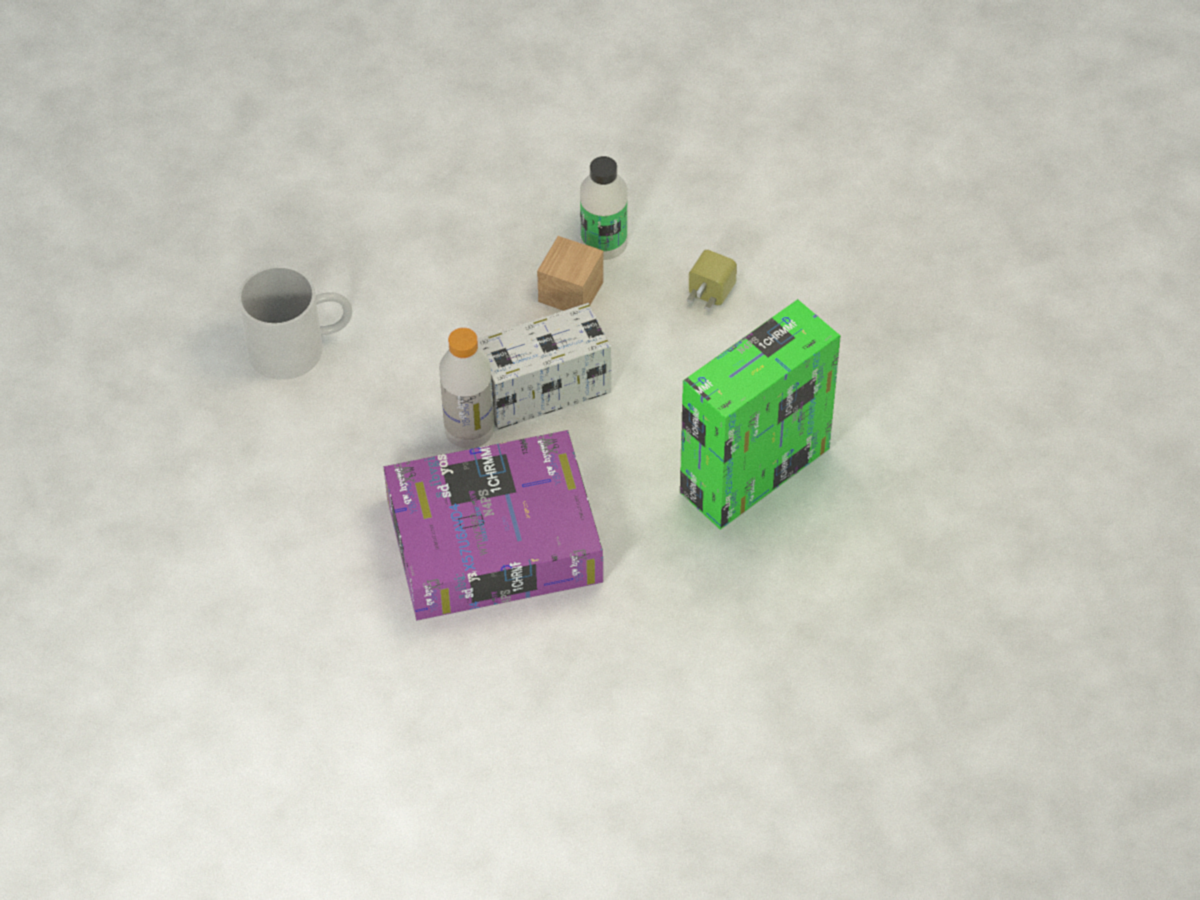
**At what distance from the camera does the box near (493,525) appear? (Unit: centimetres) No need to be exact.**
approximately 294 centimeters

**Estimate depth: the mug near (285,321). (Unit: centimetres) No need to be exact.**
approximately 316 centimeters

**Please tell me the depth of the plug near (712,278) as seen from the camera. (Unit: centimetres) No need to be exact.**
approximately 314 centimeters

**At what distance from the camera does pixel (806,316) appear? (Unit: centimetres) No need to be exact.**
approximately 292 centimeters

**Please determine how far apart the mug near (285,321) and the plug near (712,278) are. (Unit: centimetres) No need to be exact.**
approximately 47 centimeters

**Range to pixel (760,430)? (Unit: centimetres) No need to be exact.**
approximately 292 centimeters

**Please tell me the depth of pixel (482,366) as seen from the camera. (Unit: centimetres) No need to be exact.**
approximately 298 centimeters

